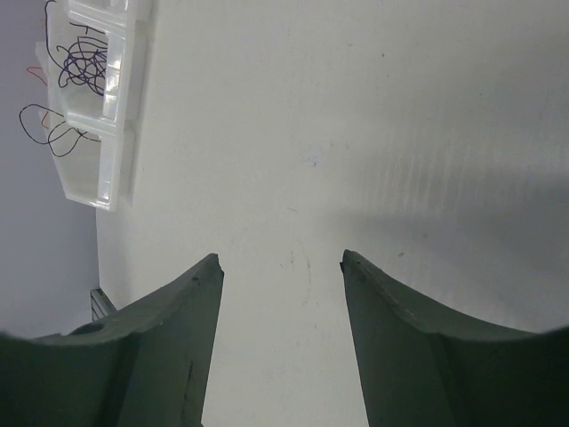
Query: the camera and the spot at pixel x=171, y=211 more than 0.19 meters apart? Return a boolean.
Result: true
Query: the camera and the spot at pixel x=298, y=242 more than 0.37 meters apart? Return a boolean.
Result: false
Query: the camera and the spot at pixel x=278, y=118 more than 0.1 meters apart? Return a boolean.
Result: true
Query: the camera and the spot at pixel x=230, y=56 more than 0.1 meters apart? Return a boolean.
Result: true
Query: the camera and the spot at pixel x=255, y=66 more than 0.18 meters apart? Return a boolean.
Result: true
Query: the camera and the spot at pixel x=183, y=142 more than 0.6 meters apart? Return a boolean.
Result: false
